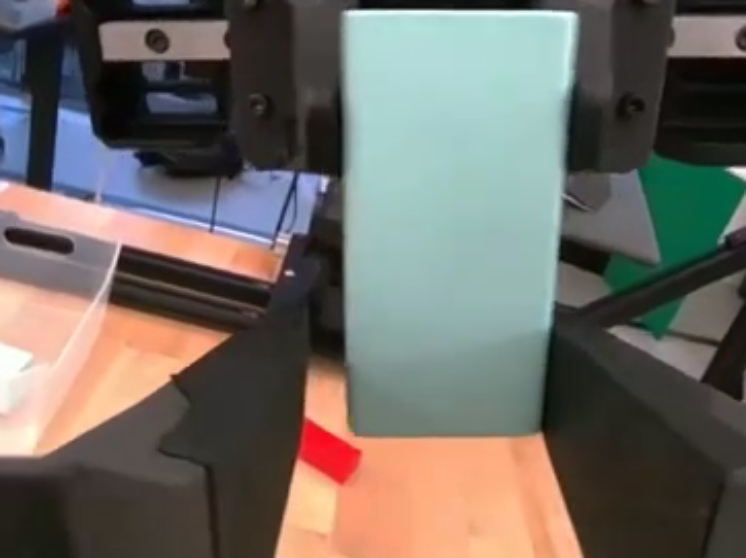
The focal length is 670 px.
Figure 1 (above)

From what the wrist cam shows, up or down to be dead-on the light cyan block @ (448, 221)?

up

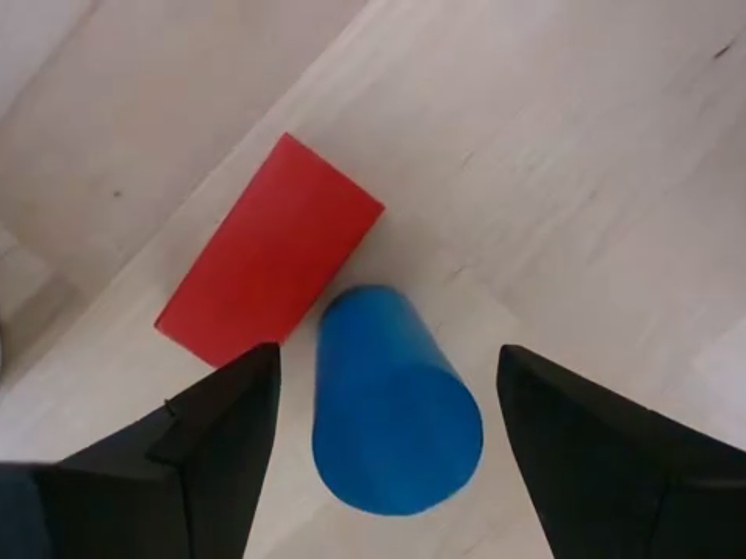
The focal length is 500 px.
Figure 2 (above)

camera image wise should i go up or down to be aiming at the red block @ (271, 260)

up

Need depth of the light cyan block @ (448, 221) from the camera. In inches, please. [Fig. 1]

3.8 inches

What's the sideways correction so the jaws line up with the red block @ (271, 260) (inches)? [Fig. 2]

left by 1.1 inches

